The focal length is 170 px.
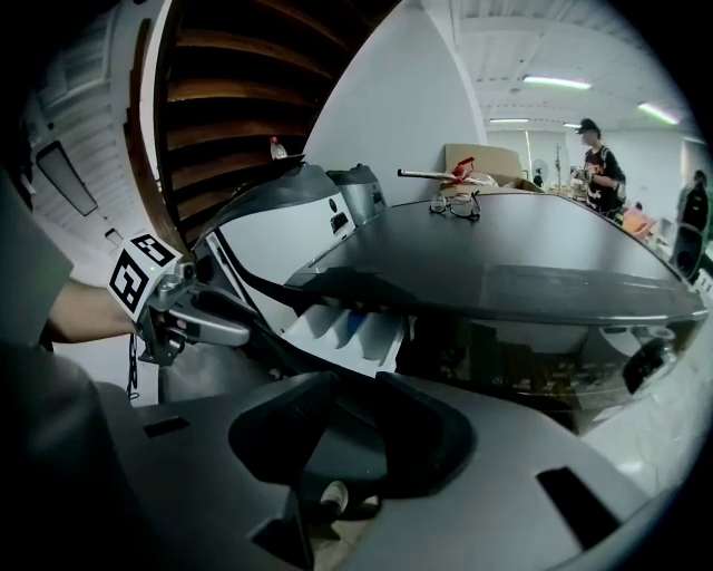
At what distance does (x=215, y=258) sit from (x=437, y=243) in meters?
0.69

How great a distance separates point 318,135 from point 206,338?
5.966 feet

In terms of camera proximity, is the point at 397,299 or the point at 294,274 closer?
the point at 397,299

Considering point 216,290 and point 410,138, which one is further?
point 410,138

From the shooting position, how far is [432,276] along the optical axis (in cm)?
16.1

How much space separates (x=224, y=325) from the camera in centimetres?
16.5

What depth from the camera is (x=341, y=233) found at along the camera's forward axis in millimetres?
610

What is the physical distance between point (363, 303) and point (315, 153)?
180.1 cm

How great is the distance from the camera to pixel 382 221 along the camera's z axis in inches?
16.66

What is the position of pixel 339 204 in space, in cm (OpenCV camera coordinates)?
(-6.3, -33.2, 63.0)

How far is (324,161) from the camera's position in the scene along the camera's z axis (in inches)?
53.89

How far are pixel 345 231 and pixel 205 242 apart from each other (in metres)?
0.54

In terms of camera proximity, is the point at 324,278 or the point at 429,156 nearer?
the point at 324,278

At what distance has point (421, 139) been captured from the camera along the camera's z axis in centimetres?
100.2

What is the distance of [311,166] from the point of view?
0.50 meters

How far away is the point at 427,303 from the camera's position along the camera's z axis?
13.2 centimetres

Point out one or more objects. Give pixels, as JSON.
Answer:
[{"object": "drawer", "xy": [345, 329]}]

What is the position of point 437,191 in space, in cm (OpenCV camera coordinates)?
(68.4, -80.1, 120.3)
